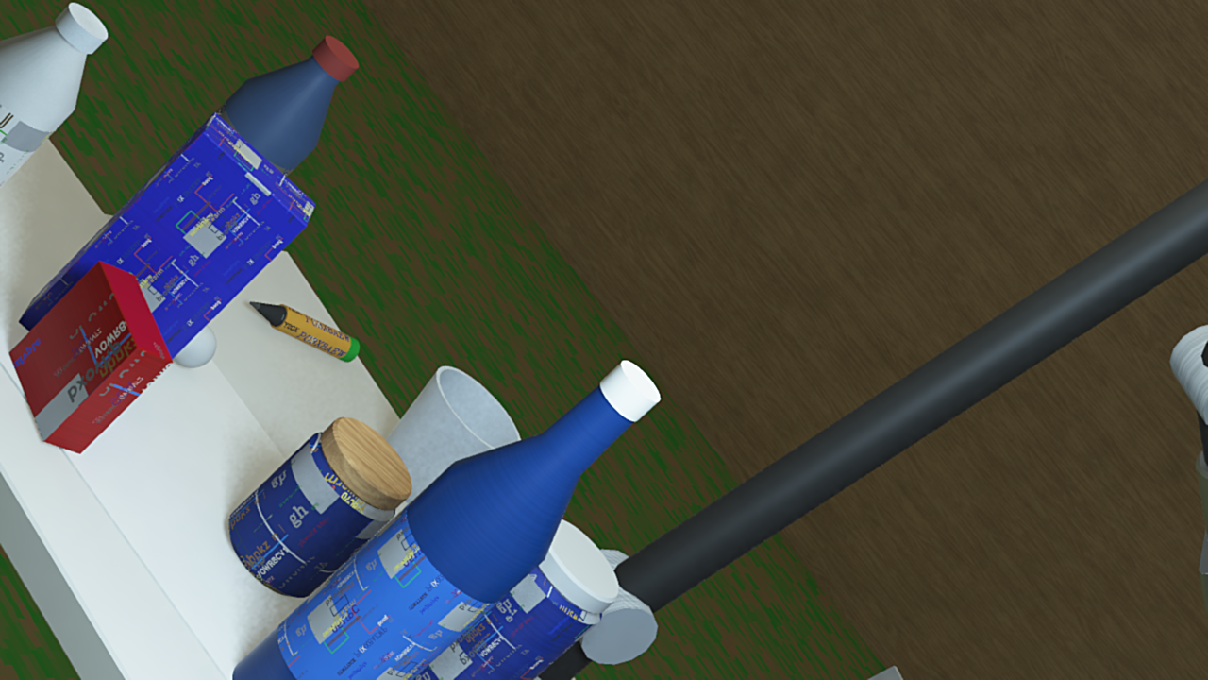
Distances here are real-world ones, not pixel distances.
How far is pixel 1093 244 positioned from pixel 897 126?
401 mm

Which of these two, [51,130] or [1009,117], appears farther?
[1009,117]

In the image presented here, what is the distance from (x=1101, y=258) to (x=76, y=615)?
0.68 m

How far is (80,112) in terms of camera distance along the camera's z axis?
3948 millimetres

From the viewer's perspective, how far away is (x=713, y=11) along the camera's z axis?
5.00 m

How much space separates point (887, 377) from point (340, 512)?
10.562ft

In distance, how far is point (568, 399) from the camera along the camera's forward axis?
4.62 meters

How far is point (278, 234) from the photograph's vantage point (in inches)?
67.39

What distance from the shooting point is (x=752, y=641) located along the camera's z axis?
14.690 ft

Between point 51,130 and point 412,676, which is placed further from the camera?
point 51,130

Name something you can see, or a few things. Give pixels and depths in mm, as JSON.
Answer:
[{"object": "cup", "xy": [448, 427], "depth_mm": 1960}, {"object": "bottle", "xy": [449, 551], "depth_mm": 1568}]

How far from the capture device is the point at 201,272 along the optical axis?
67.86 inches

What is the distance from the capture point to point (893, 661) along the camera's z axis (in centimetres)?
486.5

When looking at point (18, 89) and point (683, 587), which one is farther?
point (683, 587)

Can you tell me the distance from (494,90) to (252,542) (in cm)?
348.4

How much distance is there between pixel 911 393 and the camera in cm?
180.7

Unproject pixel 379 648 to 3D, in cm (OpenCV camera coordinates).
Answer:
(-12.7, 17.4, 159.1)

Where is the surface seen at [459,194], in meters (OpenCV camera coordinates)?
(-0.254, -0.255, 4.921)
